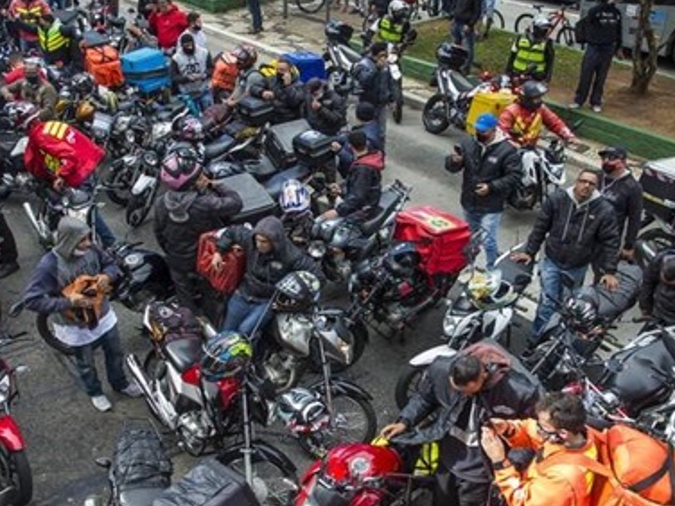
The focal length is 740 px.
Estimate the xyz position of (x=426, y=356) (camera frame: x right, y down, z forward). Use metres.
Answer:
(0.68, 0.80, 5.77)

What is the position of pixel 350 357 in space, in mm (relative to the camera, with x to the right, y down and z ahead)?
(114, 933, 6593)

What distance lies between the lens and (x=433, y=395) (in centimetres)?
490

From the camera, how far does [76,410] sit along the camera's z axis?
664 cm

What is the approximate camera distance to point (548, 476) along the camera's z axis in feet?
12.5

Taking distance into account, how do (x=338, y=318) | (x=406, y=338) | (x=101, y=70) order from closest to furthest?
(x=338, y=318) < (x=406, y=338) < (x=101, y=70)

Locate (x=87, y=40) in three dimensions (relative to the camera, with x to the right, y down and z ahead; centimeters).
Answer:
(-456, -386, 1341)

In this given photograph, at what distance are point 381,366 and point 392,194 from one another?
2174 millimetres

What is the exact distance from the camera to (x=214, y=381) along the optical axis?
18.1ft

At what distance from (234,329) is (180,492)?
8.16 ft

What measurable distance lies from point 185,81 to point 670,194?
752cm

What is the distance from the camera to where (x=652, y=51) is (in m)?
13.5

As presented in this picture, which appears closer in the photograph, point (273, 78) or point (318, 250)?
point (318, 250)

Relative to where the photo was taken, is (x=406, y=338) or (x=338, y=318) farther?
(x=406, y=338)

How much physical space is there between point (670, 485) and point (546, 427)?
65 centimetres

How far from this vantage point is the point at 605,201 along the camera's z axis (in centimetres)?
678

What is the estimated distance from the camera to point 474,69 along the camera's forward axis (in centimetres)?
1551

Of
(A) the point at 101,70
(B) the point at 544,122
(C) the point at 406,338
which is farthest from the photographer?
(A) the point at 101,70

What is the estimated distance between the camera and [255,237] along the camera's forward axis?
6.10 meters

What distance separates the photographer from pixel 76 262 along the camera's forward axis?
20.0 ft

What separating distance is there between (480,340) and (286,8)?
1542cm

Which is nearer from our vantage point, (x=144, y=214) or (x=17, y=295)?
(x=17, y=295)

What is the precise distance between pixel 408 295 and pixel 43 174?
4.35m
